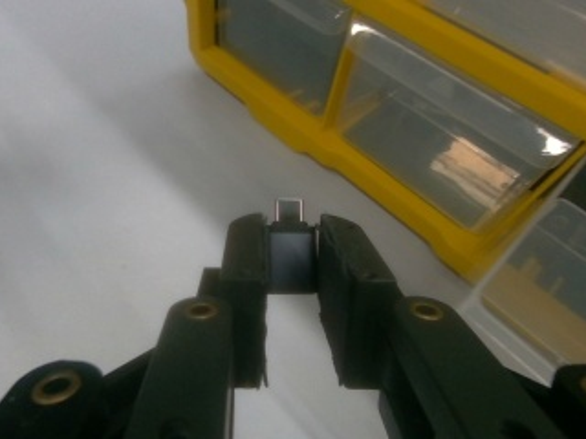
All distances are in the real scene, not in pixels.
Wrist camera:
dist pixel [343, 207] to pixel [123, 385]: 21.8 centimeters
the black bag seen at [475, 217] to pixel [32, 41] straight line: No black bag in this image
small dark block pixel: [290, 247]
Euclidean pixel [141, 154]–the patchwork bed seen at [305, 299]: Can't see any patchwork bed
